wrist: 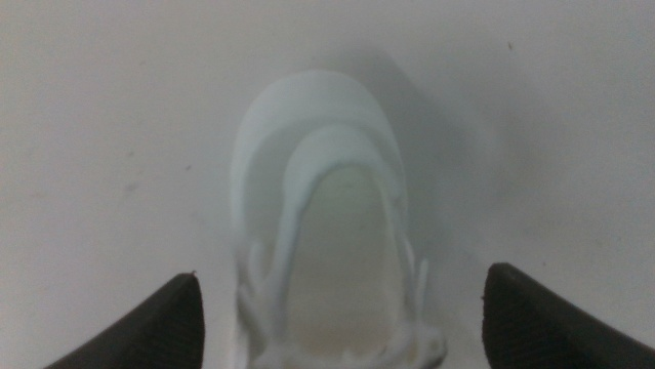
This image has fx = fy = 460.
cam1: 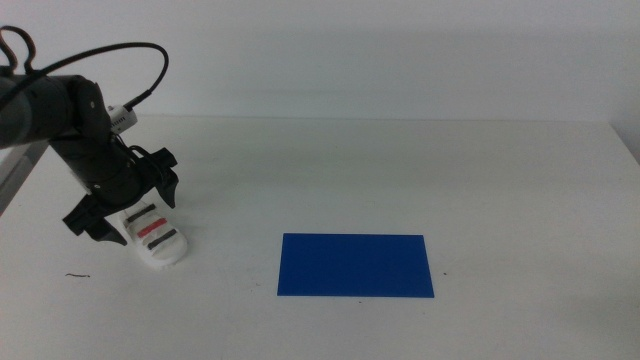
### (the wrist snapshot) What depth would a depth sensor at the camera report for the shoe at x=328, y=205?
About 0.134 m from the camera.

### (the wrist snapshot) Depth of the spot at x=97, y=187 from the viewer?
Roughly 0.131 m from the viewpoint.

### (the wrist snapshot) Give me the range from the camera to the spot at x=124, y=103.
Maybe 0.127 m.

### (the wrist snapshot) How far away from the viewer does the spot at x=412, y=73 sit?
It's about 0.135 m away.

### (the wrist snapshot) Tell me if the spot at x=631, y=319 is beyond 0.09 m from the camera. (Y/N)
Y

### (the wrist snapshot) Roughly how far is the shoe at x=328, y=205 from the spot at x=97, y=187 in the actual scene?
I'd say 0.065 m.

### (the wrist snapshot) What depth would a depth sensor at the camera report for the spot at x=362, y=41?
Estimated at 0.133 m.

